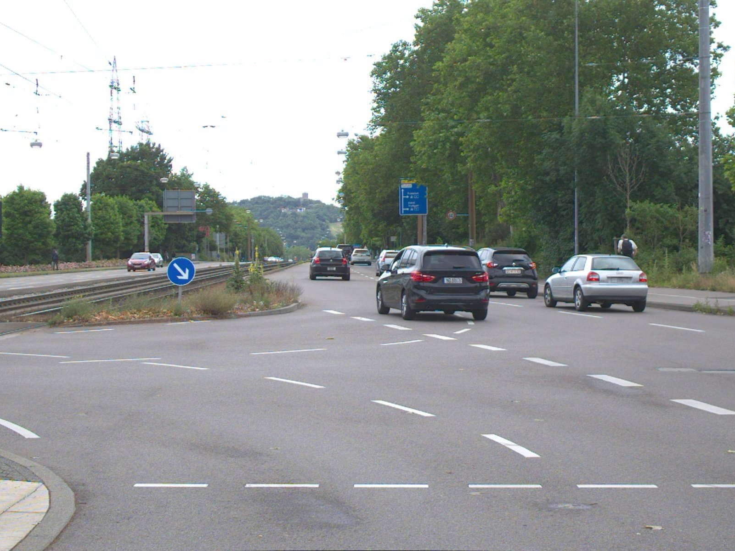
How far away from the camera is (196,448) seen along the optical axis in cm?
1257

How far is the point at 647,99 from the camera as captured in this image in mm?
71614

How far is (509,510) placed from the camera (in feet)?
31.5

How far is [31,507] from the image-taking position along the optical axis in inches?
373

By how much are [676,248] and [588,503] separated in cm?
4821

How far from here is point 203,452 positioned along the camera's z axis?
1211 centimetres

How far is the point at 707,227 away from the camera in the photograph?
57.1 metres

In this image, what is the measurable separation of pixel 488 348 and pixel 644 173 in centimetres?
3992

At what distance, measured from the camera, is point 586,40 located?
67843mm

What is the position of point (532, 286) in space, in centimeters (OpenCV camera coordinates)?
(504, 33, 4807)

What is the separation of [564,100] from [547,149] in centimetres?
416

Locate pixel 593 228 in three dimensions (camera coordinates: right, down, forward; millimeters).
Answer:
(9504, -1940, 66220)

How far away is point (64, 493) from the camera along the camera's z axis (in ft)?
33.1

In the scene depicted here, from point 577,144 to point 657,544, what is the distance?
201ft

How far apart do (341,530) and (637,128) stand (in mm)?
55052

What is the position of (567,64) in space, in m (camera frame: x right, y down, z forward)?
(8.35, -8.75, 65.85)

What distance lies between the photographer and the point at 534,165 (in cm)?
7016

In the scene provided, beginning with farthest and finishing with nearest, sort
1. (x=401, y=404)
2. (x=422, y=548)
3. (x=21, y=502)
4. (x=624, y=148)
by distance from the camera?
(x=624, y=148) > (x=401, y=404) > (x=21, y=502) > (x=422, y=548)

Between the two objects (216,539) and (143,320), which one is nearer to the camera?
(216,539)

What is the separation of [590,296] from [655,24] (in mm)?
31422

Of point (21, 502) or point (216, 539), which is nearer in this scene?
point (216, 539)

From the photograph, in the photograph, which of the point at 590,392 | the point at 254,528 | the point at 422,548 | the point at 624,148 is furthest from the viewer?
the point at 624,148

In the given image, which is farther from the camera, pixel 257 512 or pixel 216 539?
pixel 257 512
